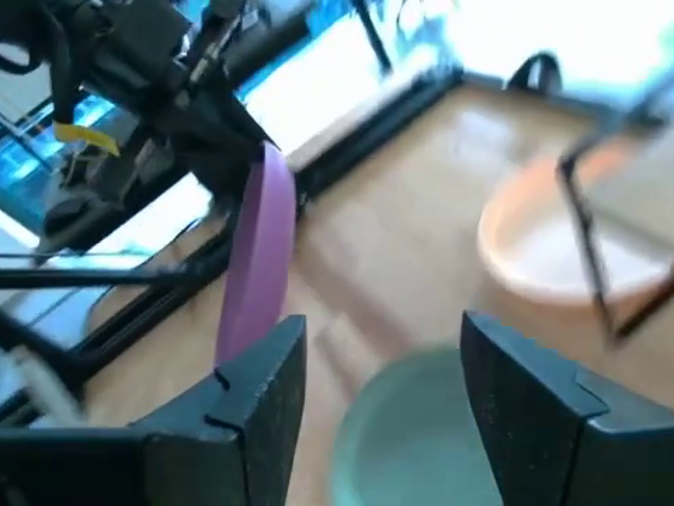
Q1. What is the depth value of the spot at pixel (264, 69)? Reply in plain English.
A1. It's about 36.3 inches away.

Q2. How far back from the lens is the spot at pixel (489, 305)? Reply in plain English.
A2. It's about 16.9 inches away.

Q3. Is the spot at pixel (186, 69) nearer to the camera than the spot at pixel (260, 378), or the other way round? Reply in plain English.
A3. It looks like the spot at pixel (260, 378) is nearer.

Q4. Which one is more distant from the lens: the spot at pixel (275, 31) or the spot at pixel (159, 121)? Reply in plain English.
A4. It would be the spot at pixel (275, 31).

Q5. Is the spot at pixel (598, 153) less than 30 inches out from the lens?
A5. yes

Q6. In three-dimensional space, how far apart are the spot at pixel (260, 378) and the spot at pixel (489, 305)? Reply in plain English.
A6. About 15.4 inches apart.

